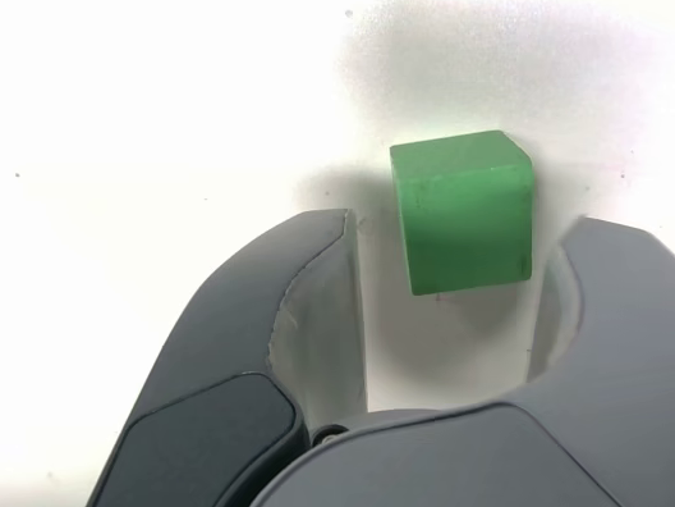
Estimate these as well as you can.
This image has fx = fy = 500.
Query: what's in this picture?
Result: a green cube sits on a whitish surface between the two grey fingers of a gripper.
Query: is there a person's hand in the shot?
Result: no, there's no hand in view.
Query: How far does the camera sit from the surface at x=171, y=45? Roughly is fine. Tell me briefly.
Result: It's roughly 7 inches from the lens.
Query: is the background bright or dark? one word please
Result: bright
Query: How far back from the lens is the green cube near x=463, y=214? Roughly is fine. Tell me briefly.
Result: Close to 6 inches.
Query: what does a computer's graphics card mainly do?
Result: it renders the images that get shown on the screen.
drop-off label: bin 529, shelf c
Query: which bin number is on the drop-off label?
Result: bin 529
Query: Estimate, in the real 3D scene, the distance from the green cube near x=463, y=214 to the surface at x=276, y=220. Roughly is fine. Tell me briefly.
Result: I'd say 3 inches.
